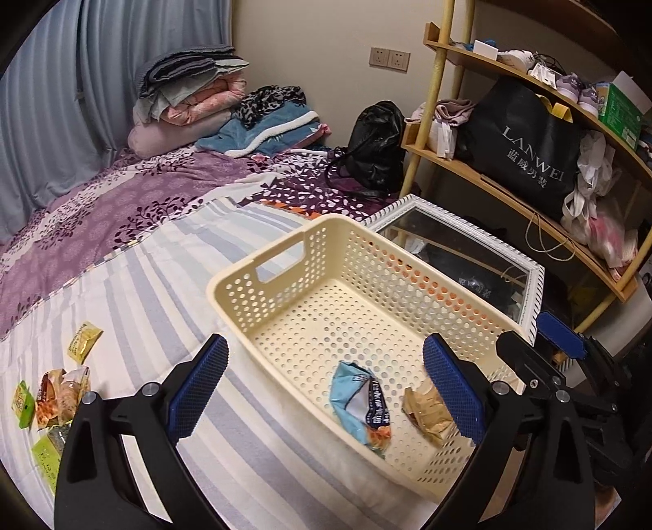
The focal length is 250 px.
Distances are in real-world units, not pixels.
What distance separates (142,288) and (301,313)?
0.932 ft

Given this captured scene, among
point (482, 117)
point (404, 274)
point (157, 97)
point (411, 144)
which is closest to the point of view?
point (404, 274)

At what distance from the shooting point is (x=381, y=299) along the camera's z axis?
32.4 centimetres

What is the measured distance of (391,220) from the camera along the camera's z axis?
542 millimetres

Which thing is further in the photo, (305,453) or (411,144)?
(411,144)

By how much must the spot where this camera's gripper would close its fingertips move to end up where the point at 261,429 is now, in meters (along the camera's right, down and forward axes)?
(-0.064, 0.131, 0.083)

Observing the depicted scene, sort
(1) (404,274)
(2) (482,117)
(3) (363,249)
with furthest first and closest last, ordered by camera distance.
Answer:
(2) (482,117) > (3) (363,249) > (1) (404,274)

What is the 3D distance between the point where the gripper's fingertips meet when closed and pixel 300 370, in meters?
0.162

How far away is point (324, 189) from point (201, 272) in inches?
20.46

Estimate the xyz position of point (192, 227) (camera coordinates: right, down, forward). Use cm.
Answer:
(-33.8, -10.3, 58.2)

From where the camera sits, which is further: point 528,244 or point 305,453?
point 528,244

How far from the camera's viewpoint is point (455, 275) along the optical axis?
16.83 inches

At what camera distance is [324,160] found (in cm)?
96.2

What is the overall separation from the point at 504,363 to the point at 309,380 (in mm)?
221

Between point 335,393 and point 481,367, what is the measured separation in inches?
7.34

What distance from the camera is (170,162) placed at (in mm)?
893

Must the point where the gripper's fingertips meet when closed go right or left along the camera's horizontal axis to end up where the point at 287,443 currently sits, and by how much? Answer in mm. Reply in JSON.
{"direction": "left", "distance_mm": 36}

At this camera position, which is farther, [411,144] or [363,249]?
[411,144]

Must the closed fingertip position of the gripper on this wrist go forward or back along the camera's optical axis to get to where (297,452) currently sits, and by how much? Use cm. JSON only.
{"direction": "forward", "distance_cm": 6.7}

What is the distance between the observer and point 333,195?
0.762m

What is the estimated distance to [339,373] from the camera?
0.216 m

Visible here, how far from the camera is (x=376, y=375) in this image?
269 millimetres

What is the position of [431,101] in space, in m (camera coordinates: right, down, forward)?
(0.275, -0.420, 0.491)

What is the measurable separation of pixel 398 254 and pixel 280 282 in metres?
0.139

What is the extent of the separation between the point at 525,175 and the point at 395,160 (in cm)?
43.4

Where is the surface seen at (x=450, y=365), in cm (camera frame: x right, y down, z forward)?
(4.9, 3.8, 8.3)

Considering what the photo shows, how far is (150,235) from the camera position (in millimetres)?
560
